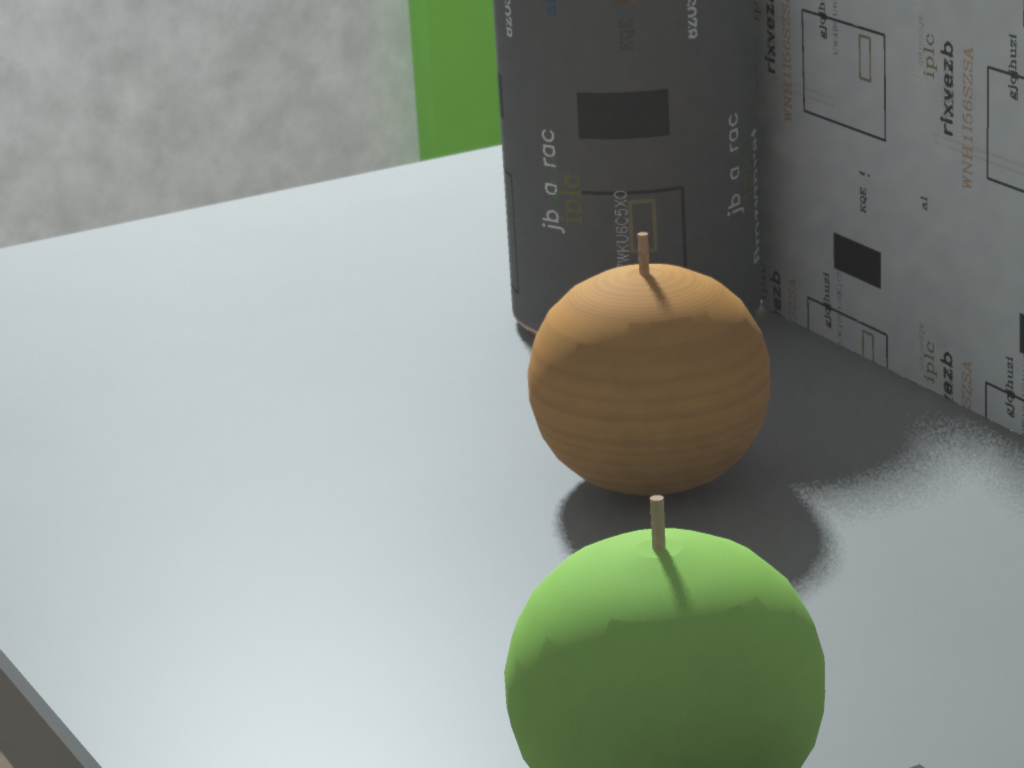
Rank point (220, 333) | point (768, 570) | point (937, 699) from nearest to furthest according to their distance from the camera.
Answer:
point (768, 570)
point (937, 699)
point (220, 333)

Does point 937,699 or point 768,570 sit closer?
point 768,570

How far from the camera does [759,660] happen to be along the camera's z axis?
1.513ft

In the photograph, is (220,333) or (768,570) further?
(220,333)

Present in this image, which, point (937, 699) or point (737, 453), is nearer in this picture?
point (937, 699)

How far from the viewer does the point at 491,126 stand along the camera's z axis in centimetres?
368.2

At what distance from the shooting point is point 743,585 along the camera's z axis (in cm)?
46.8

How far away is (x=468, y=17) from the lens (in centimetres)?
361.3

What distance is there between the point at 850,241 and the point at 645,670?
0.279 m

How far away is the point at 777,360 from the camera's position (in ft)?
2.368

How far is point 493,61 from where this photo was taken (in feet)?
11.984

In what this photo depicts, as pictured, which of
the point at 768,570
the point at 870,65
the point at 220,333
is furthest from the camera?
the point at 220,333

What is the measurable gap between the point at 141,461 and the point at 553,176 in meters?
0.140

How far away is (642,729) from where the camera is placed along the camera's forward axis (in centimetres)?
45.7

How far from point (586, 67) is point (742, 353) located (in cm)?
12.1

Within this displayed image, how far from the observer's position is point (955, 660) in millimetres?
547

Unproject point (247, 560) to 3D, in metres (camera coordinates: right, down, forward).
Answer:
(-0.064, 0.042, 0.617)

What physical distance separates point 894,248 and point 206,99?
9.342ft

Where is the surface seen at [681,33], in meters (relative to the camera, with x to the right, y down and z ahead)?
(0.046, -0.095, 0.698)

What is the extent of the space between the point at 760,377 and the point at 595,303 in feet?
0.144

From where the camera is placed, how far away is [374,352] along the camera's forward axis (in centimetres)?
74.8

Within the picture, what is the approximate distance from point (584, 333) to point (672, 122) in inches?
4.44

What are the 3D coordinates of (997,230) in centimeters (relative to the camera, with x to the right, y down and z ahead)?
(12.3, -3.9, 64.9)
